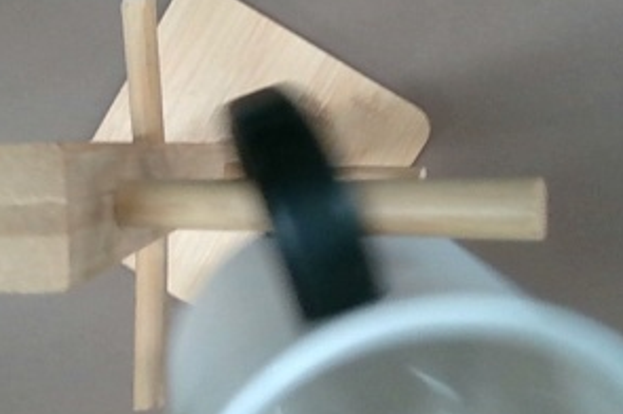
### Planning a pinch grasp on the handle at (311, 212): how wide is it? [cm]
1.2 cm

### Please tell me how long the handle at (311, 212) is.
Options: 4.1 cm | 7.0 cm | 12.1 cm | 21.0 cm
4.1 cm

